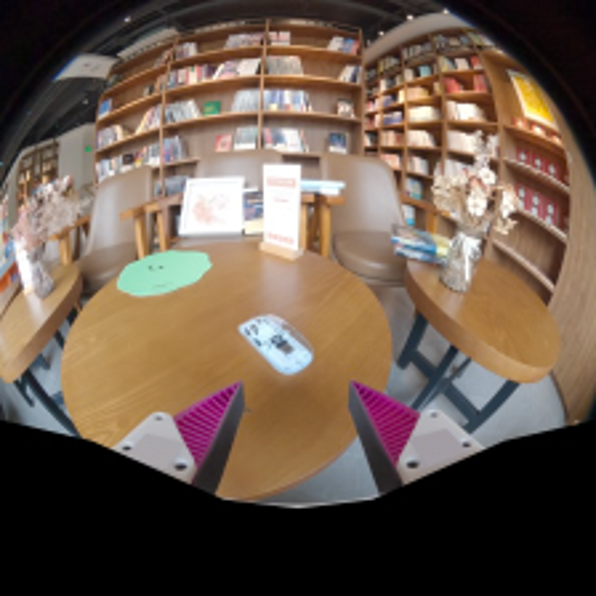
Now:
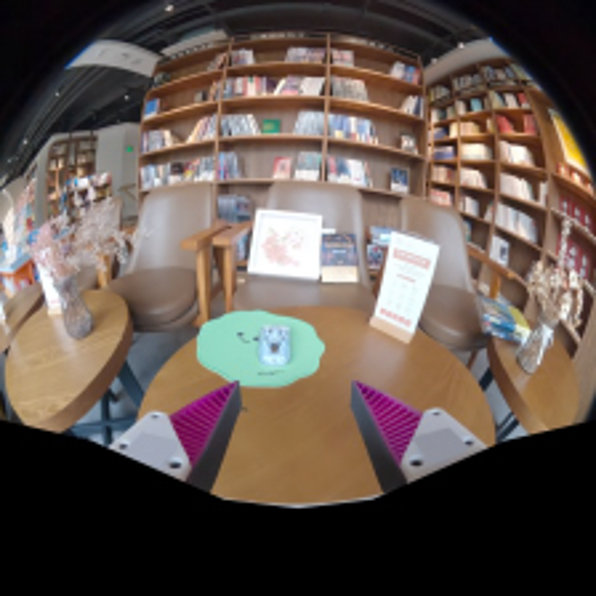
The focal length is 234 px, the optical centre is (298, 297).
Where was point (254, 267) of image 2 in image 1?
[184, 229]
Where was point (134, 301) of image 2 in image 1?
[87, 272]
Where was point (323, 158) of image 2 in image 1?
[259, 131]
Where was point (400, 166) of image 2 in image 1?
[339, 131]
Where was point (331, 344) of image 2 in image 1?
[218, 264]
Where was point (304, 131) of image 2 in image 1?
[241, 108]
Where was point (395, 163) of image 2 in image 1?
[333, 129]
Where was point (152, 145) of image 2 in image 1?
[106, 140]
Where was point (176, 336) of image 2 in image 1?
hidden
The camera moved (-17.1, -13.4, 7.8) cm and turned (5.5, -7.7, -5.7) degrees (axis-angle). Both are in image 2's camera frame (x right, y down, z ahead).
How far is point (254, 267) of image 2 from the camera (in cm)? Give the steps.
In image 1: (184, 229)
Lens distortion: too large to triangulate
Depth: about 96.4 cm
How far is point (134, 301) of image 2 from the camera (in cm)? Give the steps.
In image 1: (87, 272)
Lens distortion: too large to triangulate
Depth: about 71.1 cm
